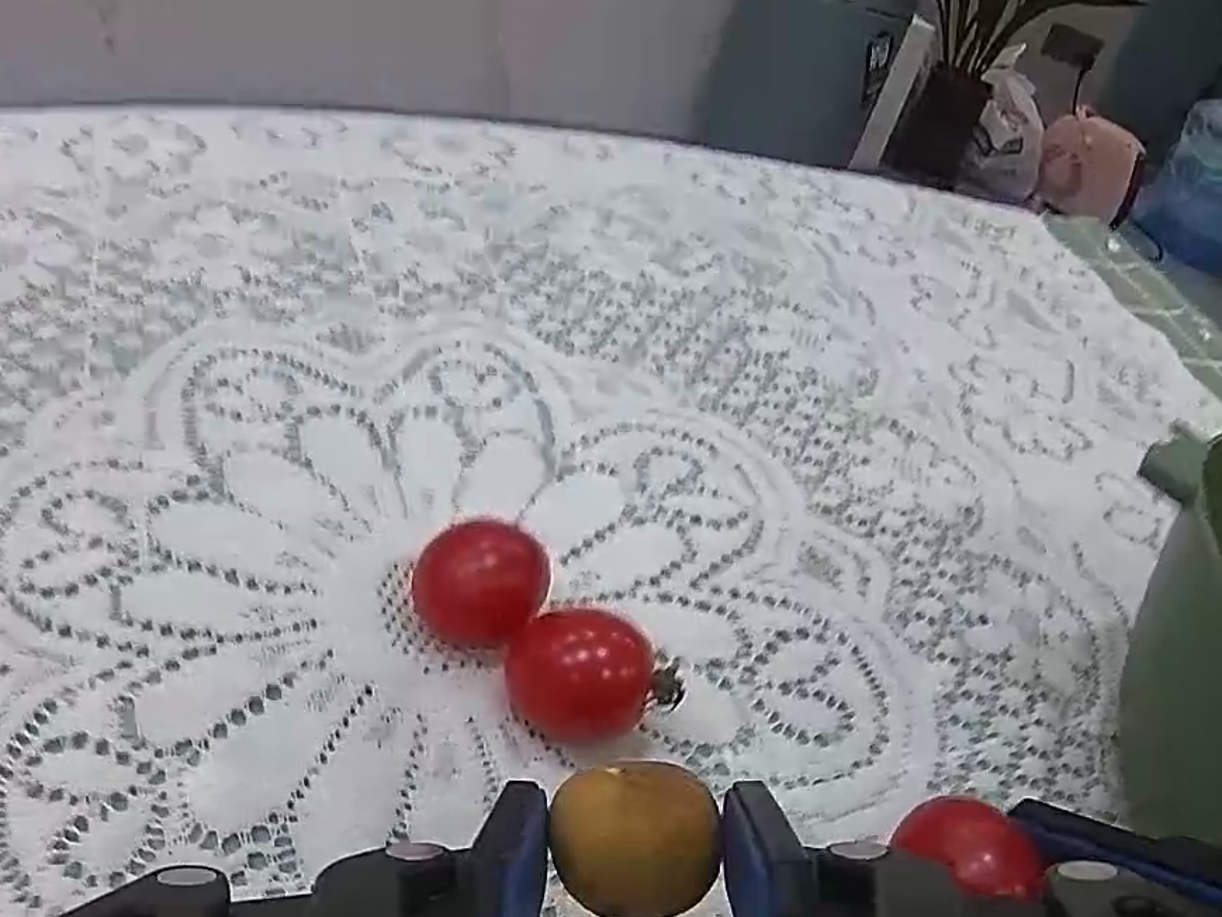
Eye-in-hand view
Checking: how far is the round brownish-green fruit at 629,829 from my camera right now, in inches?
Approx. 5.6 in
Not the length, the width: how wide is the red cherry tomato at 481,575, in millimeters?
Approx. 31 mm
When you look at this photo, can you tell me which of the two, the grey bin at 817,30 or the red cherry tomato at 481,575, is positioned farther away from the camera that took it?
The grey bin
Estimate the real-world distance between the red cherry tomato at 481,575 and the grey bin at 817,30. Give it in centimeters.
Approx. 136.0 cm
